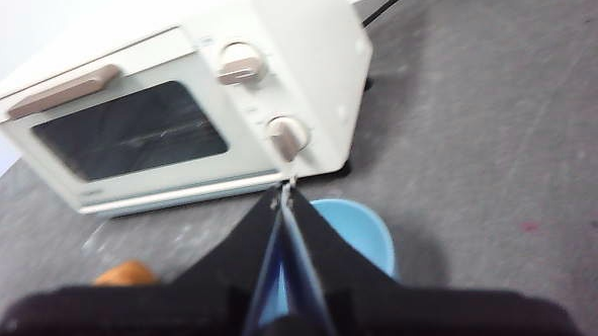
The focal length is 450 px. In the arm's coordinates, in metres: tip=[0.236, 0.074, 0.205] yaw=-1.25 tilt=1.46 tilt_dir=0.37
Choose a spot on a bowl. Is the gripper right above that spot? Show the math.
Bowl: pixel (361, 234)
Where the gripper would land: below the image
Offset right in the image ≈ -0.006 m
Offset up in the image ≈ 0.132 m
Image right, in the arm's axes = (cos(yaw), sin(yaw)) = (cos(-1.25), sin(-1.25)) = (0.315, -0.949)
Image up, in the arm's axes = (-sin(yaw), cos(yaw)) = (0.949, 0.315)
Move = offset right × image right + offset up × image up = -0.006 × (0.315, -0.949) + 0.132 × (0.949, 0.315) = (0.123, 0.047) m
Goal = tip + move = (0.236, 0.074) + (0.123, 0.047) = (0.359, 0.121) m
Length of the move = √(0.123² + 0.047²) = 0.132 m
Lined up (within 0.02 m)? 0.132 ≥ 0.02, so no
